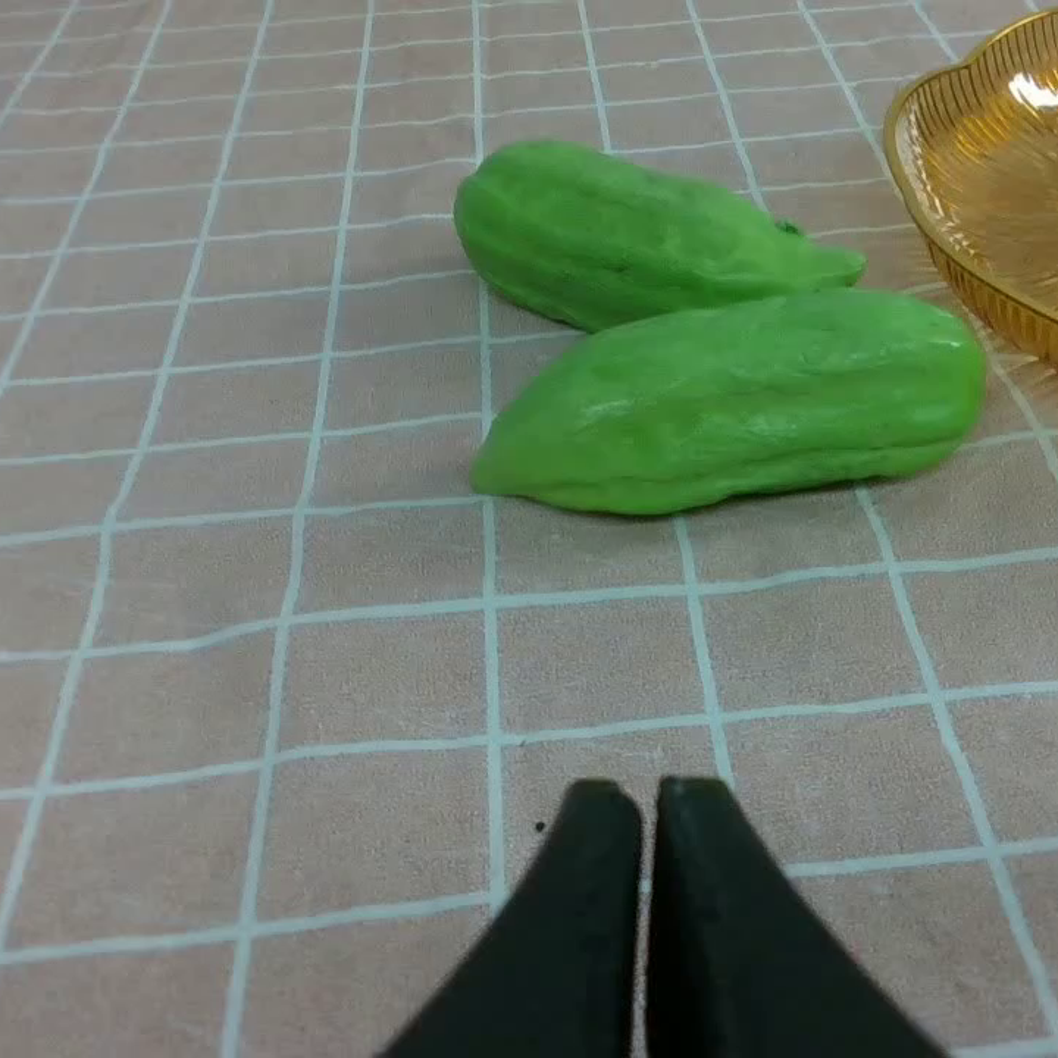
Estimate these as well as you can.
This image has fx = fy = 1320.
How long does the cucumber located at (795, 391) measure from end to end (m)? Format: JSON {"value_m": 0.126}
What would you say the width of the cucumber located at (795, 391) is (m)? Format: JSON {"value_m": 0.046}
Need depth of the cucumber located at (795, 391) from the camera. In m, please. Format: JSON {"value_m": 0.313}
